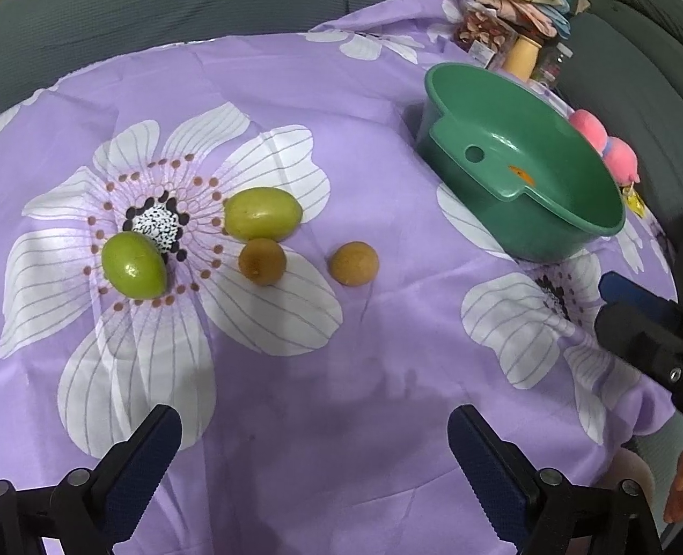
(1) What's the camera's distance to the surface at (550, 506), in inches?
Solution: 2.0
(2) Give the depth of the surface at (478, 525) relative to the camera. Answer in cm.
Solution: 11.6
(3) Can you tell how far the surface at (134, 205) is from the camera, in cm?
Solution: 17.5
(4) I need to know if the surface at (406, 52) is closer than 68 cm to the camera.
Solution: yes
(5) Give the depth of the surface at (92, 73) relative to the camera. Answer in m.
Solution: 0.289
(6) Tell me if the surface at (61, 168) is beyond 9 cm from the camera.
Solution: yes
